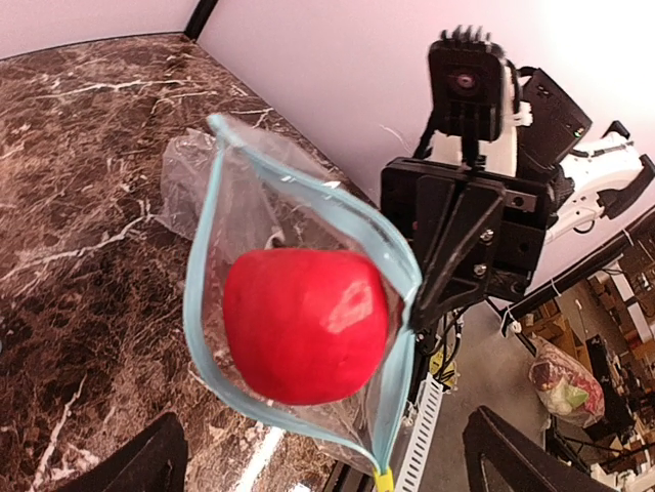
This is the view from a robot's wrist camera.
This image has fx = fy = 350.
[request] In terms of distance to the camera, which is greater: the point at (x=577, y=196) or the point at (x=101, y=162)?
[reply] The point at (x=101, y=162).
[request] Next: depth of the point at (x=159, y=132) minus depth of the point at (x=375, y=245). (in metres)
[reply] 0.306 meters.
[request] If I'm looking through this camera, how far away is the point at (x=268, y=98)? (in metres)
[reply] 0.735 meters.
[request] What depth does the camera see the point at (x=474, y=71) at? (in metres)
[reply] 0.130 meters.
[request] Give the 3D distance separating the point at (x=375, y=245) and the point at (x=101, y=162). (in metres)
[reply] 0.373 meters.
